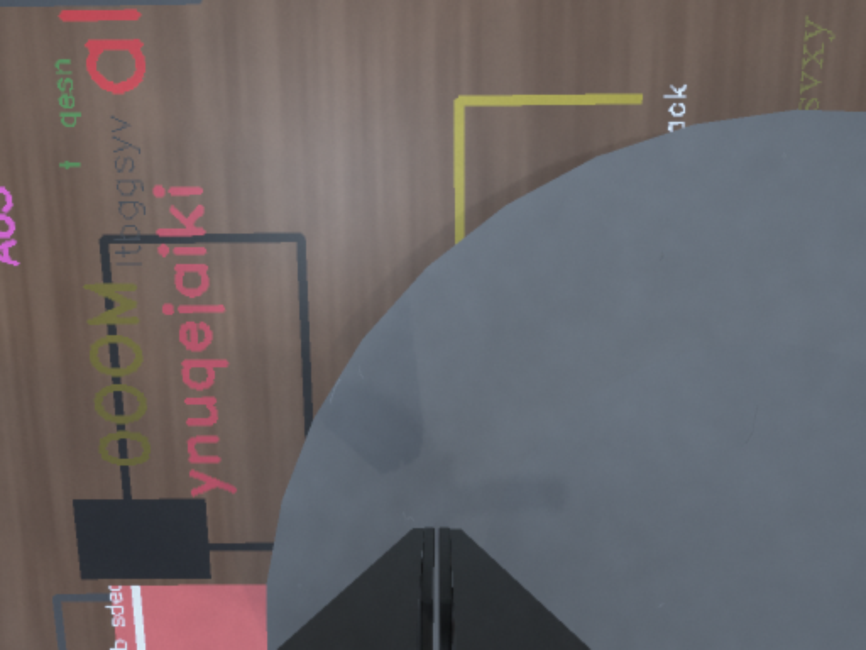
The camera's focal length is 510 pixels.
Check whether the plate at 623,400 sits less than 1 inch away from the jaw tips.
no
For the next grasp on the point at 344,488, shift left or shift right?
left
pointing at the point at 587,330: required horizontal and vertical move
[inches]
right 1 inch / up 2 inches
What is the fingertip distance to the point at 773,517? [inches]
4 inches
